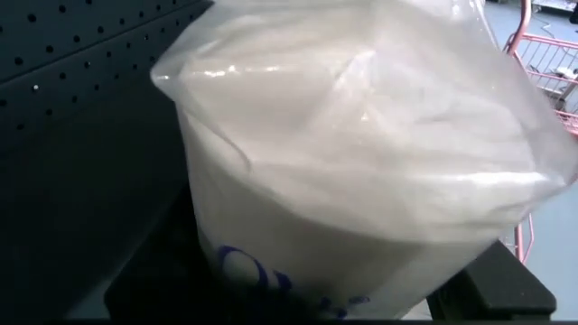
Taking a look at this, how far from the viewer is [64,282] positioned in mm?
191

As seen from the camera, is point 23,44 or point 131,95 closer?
point 23,44

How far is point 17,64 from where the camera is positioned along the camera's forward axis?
24.3 cm

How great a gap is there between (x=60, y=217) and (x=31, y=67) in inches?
5.19

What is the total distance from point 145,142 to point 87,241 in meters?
0.103

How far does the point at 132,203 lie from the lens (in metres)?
0.233

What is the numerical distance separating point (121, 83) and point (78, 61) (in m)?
0.052

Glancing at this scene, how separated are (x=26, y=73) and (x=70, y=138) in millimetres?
60

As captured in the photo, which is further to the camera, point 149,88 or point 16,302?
point 149,88

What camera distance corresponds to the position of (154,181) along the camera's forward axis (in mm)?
250

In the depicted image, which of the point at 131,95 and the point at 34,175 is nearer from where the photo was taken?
the point at 34,175

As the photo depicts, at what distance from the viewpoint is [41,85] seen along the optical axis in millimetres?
258

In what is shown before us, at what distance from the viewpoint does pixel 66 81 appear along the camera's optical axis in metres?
0.275

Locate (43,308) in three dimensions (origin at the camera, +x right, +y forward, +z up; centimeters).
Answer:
(-14.7, 18.0, -8.5)

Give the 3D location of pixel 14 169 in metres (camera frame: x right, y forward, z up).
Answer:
(-0.223, 0.244, -0.001)

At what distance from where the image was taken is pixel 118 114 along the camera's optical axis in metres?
0.300

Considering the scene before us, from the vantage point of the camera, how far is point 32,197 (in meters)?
0.228
